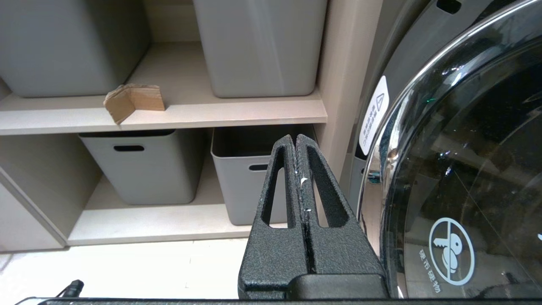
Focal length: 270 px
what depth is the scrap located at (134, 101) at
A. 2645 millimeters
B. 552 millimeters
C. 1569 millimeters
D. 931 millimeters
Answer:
B. 552 millimeters
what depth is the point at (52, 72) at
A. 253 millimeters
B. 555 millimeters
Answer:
B. 555 millimeters
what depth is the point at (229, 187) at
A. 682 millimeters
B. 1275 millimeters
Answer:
A. 682 millimeters
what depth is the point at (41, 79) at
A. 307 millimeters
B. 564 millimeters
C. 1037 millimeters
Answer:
B. 564 millimeters
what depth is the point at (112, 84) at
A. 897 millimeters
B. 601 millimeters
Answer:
B. 601 millimeters
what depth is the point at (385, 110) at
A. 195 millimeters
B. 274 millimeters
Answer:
B. 274 millimeters
